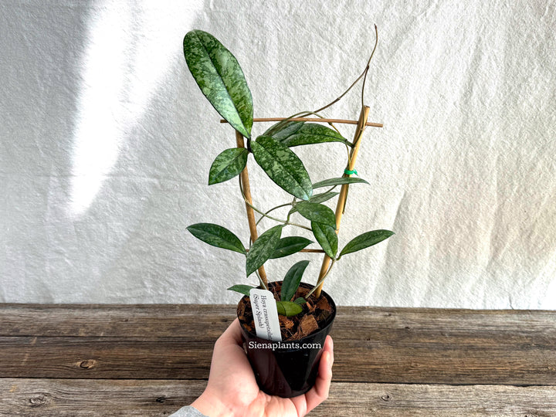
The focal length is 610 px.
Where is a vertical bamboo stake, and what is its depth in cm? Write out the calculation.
Pixel: (345, 189)
Edges: (317, 297), (367, 106)
Apparent size = sqrt((367 - 317)^2 + (297 - 106)^2) = 197 px
Actual size: about 19.8 cm
Depth = focal length * actual size / apparent size = 610 * 19.8 / 197 = 61.3 cm
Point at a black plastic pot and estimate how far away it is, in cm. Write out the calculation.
Pixel: (287, 360)
Edges: (258, 383), (335, 316)
Apparent size = sqrt((335 - 258)^2 + (383 - 316)^2) = 102 px
Actual size: about 10.9 cm
Depth = focal length * actual size / apparent size = 610 * 10.9 / 102 = 65.2 cm
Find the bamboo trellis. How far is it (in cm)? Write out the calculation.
Pixel: (344, 189)
Edges: (259, 274), (364, 106)
Apparent size = sqrt((364 - 259)^2 + (274 - 106)^2) = 198 px
Actual size: about 19.9 cm
Depth = focal length * actual size / apparent size = 610 * 19.9 / 198 = 61.3 cm
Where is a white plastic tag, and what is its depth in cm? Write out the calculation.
Pixel: (265, 314)
Edges: (258, 288), (273, 340)
Apparent size = sqrt((273 - 258)^2 + (340 - 288)^2) = 54 px
Actual size: about 5.4 cm
Depth = focal length * actual size / apparent size = 610 * 5.4 / 54 = 61.0 cm
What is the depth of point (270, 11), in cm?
77.7
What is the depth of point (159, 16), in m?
0.790
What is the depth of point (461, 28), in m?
0.780
